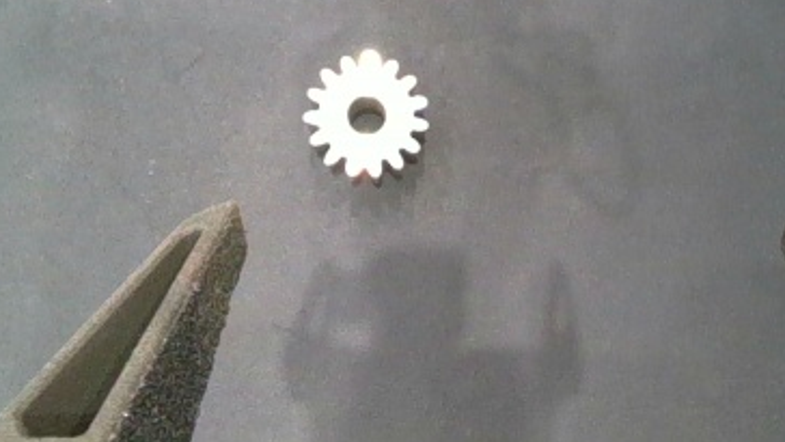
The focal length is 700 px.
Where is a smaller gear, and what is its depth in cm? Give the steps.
Pixel: (365, 117)
Edges: (340, 72), (398, 170)
Size in the image = sqrt((398 - 340)^2 + (170 - 72)^2) = 114 px
Physical size: about 4.7 cm
Depth = focal length * physical size / size in the image = 700 * 4.7 / 114 = 28.9 cm
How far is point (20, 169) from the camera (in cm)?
29.8
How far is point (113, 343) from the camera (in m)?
0.091
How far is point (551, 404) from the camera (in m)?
0.324
